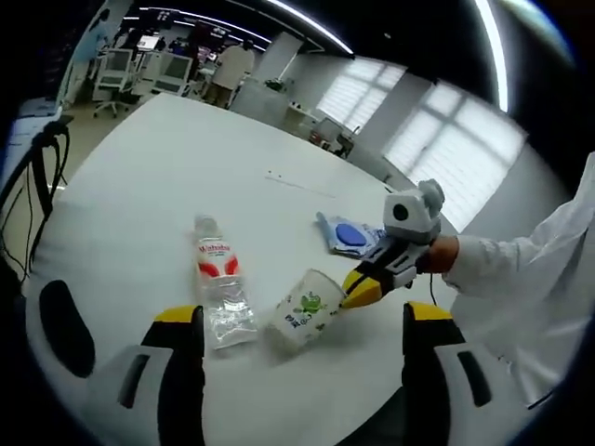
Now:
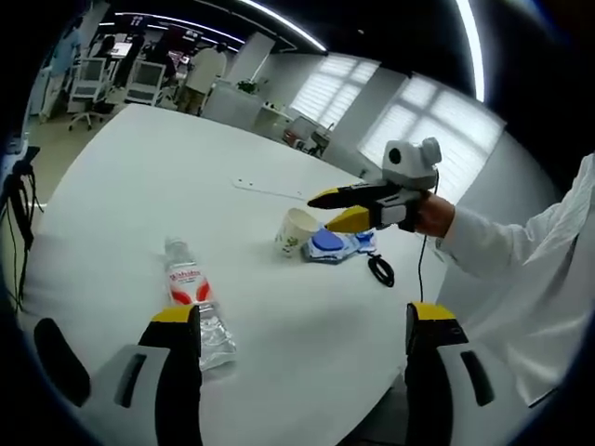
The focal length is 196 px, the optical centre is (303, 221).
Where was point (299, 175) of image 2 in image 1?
[326, 173]
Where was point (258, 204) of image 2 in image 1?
[286, 196]
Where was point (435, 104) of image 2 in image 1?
[460, 112]
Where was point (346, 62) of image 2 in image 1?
[373, 66]
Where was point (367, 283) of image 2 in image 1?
hidden
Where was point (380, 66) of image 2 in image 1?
[407, 71]
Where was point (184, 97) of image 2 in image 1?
[211, 92]
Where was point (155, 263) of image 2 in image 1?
[182, 239]
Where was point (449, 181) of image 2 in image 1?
[471, 193]
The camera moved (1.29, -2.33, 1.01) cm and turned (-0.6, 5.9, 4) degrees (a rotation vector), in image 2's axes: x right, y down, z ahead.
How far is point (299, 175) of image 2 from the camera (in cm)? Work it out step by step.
Same point in image 1: (326, 173)
Lens distortion: small
Without the rotation = (326, 173) rotated by (0.6, -5.9, -4) degrees = (302, 170)
Parallax in y = 170 - 175 = -5 px, too small to triangulate
Estimated depth ~ 84.0 cm
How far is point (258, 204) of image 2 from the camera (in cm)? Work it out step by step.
Same point in image 1: (286, 196)
Lens distortion: small
Without the rotation = (286, 196) rotated by (0.6, -5.9, -4) degrees = (264, 196)
Parallax in y = 196 - 204 = -8 px, too small to triangulate
Estimated depth ~ 48.2 cm
